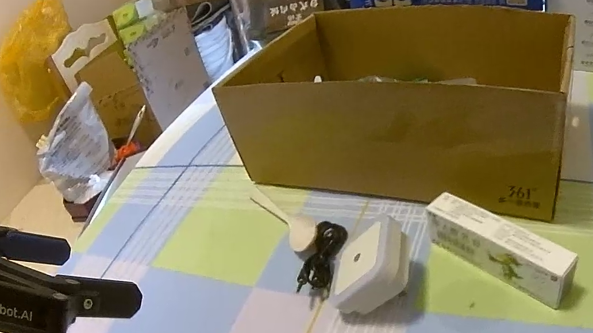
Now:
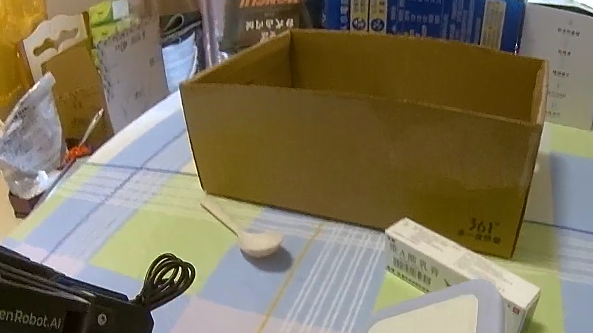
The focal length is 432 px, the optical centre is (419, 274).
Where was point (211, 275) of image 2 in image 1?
[267, 264]
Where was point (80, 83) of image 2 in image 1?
[117, 85]
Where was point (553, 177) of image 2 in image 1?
[592, 130]
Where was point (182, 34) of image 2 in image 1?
[212, 20]
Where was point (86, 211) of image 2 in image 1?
[142, 215]
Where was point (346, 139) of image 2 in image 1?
[379, 123]
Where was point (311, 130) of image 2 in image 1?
[345, 117]
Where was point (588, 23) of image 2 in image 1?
out of view
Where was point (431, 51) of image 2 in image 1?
[456, 17]
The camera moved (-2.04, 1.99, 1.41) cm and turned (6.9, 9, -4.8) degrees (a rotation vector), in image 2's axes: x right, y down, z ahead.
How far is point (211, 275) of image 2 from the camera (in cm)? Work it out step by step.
In image 1: (267, 264)
Lens distortion: too large to triangulate
Estimated depth ≈ 33.9 cm
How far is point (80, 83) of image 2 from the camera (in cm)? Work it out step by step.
In image 1: (117, 85)
Lens distortion: too large to triangulate
Estimated depth ≈ 88.9 cm
